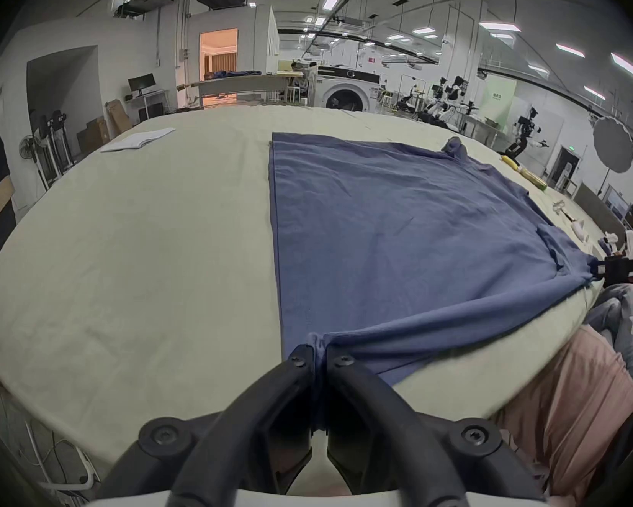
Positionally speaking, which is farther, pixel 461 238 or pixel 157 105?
pixel 157 105

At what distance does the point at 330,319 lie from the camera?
152 millimetres

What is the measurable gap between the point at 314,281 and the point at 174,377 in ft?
0.410

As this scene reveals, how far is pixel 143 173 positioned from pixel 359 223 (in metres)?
0.360

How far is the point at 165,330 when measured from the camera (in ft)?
0.406

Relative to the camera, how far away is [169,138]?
1.351ft

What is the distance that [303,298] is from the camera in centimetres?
15.9

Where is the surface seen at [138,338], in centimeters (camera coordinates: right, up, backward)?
(-12.8, -6.1, -11.4)

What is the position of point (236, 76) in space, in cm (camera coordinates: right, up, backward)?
(-64.0, 141.5, -127.6)

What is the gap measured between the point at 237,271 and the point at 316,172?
19.1 cm

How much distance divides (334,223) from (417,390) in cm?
17.0

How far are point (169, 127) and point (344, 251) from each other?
2.344 feet

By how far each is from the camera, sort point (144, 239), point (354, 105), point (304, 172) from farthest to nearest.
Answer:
point (354, 105), point (304, 172), point (144, 239)

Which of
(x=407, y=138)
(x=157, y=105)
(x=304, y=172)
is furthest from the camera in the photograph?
(x=157, y=105)

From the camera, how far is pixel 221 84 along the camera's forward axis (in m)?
1.257

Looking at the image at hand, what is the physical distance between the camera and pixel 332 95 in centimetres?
162.2

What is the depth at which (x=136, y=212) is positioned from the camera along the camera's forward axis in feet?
0.670

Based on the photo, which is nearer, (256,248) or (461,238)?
(256,248)

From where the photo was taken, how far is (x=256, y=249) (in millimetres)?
187

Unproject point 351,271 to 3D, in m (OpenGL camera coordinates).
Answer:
(0.030, -0.016, -0.183)

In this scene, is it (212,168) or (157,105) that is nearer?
(212,168)

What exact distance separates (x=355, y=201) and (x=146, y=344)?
253mm

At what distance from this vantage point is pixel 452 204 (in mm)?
283
